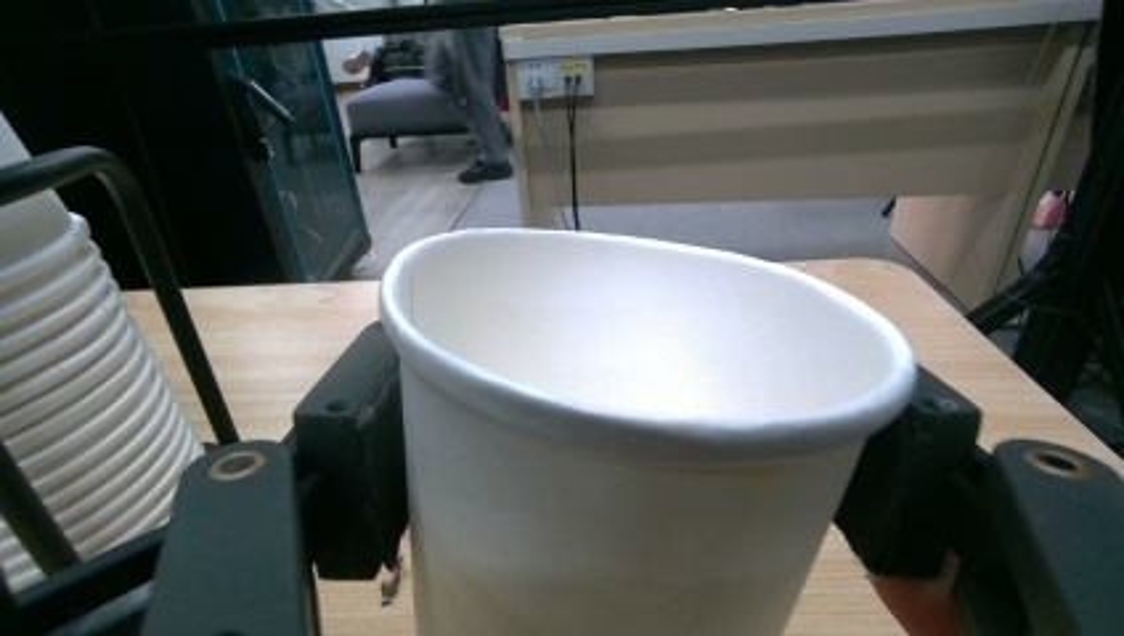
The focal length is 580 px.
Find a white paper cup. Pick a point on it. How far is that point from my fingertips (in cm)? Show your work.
Where the fingertips would meet: at (605, 361), depth: about 11.2 cm
White paper cup: at (653, 385), depth: about 11.4 cm
Forward = object depth - fingertip depth = 11.4 - 11.2 = 0.2 cm
Right of the fingertips: about 1.0 cm
Down from the fingertips: about 0.5 cm
Total distance = sqrt(forward^2 + right^2 + down^2) = sqrt(0.2^2 + 1.0^2 + 0.5^2) = 1.1 cm
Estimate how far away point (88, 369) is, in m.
0.136
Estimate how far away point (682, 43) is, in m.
1.210
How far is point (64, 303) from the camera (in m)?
0.131
